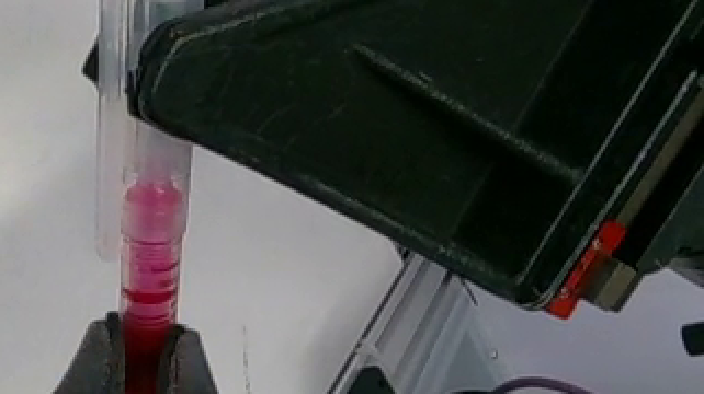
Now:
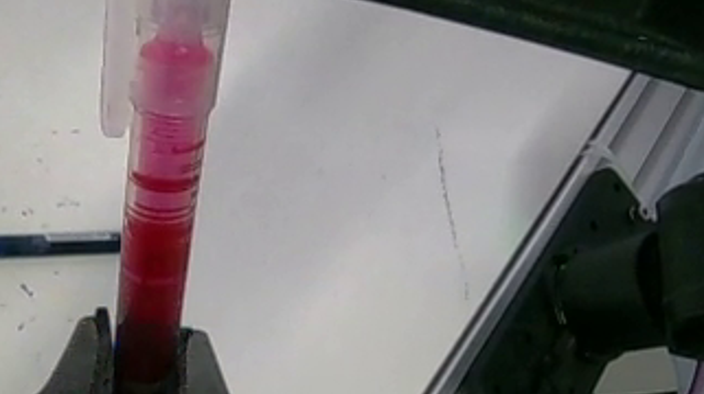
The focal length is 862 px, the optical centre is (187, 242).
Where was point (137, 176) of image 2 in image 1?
moved
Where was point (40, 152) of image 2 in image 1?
out of view
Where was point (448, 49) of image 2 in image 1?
[257, 252]
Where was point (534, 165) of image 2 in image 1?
[318, 359]
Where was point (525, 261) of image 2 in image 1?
out of view
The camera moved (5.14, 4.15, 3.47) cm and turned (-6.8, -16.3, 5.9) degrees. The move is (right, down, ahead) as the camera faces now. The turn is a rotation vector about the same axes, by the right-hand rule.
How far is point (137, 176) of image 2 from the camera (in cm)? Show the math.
Same point in image 1: it moved, so can't triangulate
Estimated depth ≈ 11.2 cm
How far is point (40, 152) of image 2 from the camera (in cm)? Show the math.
Same point in image 1: out of view, so can't triangulate
Estimated depth ≈ 38.1 cm
